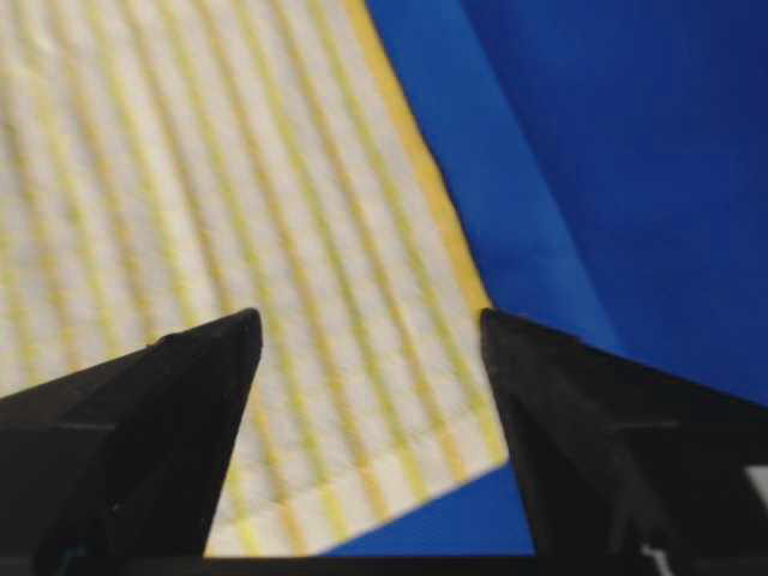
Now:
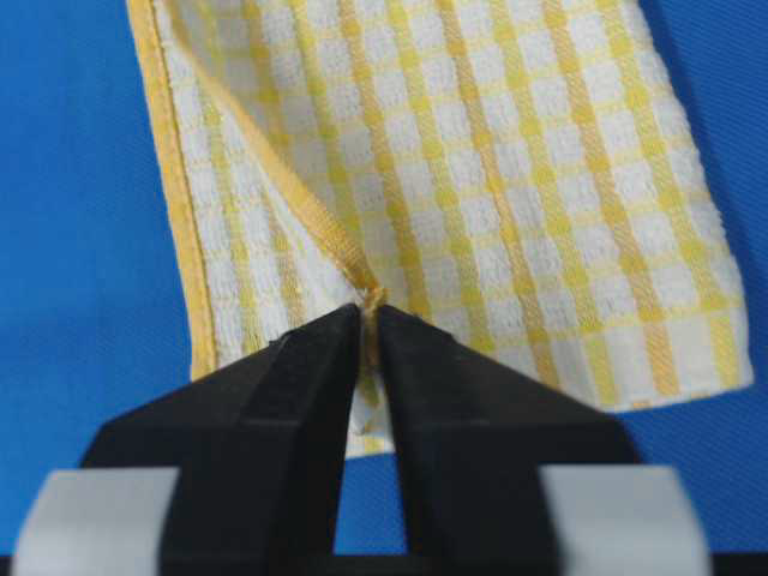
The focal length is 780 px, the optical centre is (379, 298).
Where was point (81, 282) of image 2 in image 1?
out of view
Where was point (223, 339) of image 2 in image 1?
out of view
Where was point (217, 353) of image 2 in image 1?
out of view
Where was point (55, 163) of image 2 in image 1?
out of view
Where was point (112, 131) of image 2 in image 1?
out of view
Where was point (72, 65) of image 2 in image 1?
out of view
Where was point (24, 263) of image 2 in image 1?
out of view
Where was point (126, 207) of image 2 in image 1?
out of view
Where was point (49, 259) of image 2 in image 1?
out of view
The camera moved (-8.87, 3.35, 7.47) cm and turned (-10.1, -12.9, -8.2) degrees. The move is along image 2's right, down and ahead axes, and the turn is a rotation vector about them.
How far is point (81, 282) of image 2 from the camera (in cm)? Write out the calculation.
Same point in image 1: out of view, so can't triangulate
Estimated depth ≈ 22.9 cm
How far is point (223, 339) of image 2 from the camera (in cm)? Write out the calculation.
Same point in image 1: out of view, so can't triangulate
Estimated depth ≈ 20.0 cm
